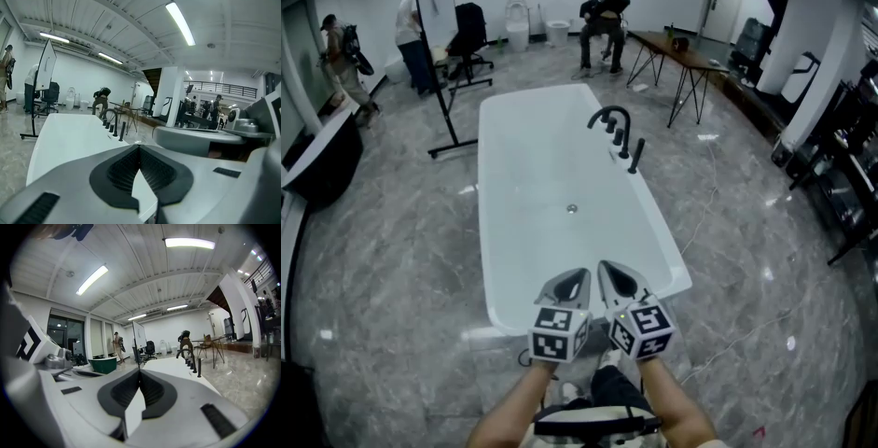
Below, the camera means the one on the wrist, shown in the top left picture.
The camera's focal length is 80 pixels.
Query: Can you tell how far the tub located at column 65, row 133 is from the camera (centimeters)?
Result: 68.2 cm
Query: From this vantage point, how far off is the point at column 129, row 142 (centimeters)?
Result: 202.2 cm
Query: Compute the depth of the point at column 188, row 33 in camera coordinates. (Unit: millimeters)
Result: 1225 mm
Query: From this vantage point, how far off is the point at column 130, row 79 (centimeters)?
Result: 566.7 cm
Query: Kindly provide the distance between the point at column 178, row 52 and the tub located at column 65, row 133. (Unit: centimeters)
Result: 362.5 cm
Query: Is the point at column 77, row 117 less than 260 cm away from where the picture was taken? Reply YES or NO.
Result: YES
